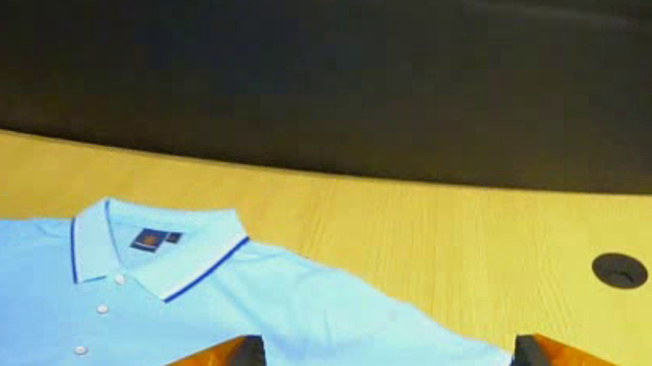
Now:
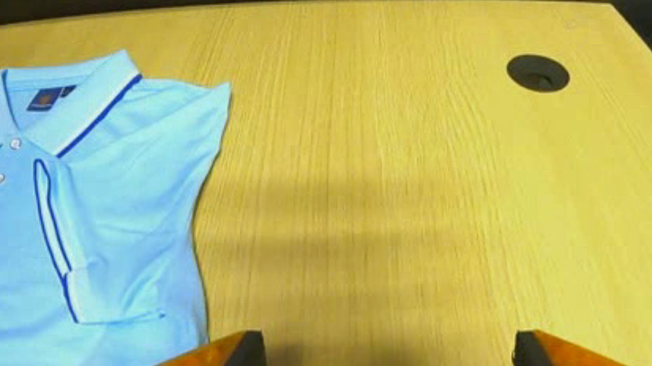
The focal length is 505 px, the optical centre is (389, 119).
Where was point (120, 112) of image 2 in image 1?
[229, 271]
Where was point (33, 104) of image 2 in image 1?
[137, 242]
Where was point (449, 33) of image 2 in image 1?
[541, 230]
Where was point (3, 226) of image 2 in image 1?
[97, 357]
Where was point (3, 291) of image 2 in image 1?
out of view
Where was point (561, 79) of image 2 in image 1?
[640, 277]
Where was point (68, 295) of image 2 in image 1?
out of view
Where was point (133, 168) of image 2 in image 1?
[238, 328]
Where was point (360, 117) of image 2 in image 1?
[460, 306]
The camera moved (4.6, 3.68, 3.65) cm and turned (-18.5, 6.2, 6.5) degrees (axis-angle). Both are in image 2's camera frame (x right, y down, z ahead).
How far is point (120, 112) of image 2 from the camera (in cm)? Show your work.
Match in image 1: (229, 271)
Lens distortion: too large to triangulate
Depth by eye ~ 37.2 cm
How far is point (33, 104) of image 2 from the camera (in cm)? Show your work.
Match in image 1: (137, 242)
Lens distortion: too large to triangulate
Depth by eye ~ 37.4 cm
